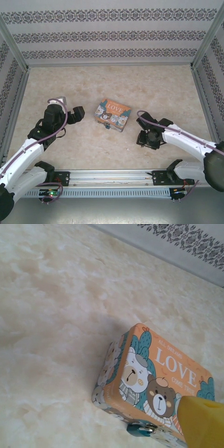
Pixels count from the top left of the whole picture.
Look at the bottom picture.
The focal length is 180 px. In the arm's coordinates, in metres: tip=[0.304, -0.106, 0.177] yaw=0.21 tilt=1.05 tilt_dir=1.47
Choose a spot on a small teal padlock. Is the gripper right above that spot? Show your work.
Small teal padlock: at (140, 429)
Spot straight below the gripper: (22, 424)
Error right in the picture ≈ 0.159 m
Error up in the picture ≈ -0.001 m
Picture right, in the arm's axes = (cos(yaw), sin(yaw)) = (cos(0.21), sin(0.21)) = (0.978, 0.208)
Picture up, in the arm's axes = (-sin(yaw), cos(yaw)) = (-0.208, 0.978)
Move = error right × picture right + error up × picture up = 0.159 × (0.978, 0.208) + (-0.001) × (-0.208, 0.978) = (0.156, 0.032) m
Goal = tip + move = (0.304, -0.106) + (0.156, 0.032) = (0.460, -0.074) m
Length of the move = √(0.156² + 0.032²) = 0.159 m
Lined up (within 0.02 m)? 0.159 ≥ 0.02, so no
